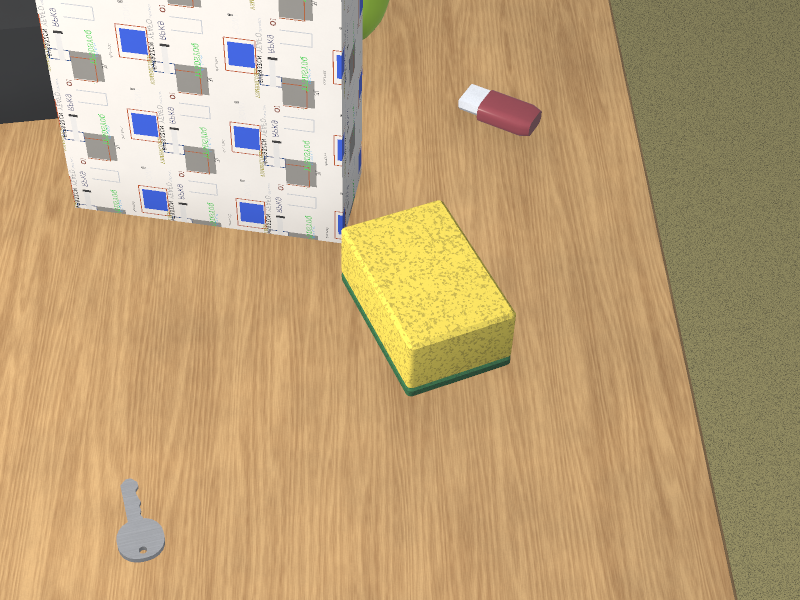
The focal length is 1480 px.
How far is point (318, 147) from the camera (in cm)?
79.5
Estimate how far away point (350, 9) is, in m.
0.76
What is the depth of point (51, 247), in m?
0.84
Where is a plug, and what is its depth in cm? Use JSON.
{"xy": [501, 110], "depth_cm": 90.9}
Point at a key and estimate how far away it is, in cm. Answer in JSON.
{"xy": [138, 529], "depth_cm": 71.2}
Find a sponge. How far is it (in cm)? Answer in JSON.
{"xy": [427, 297], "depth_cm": 76.6}
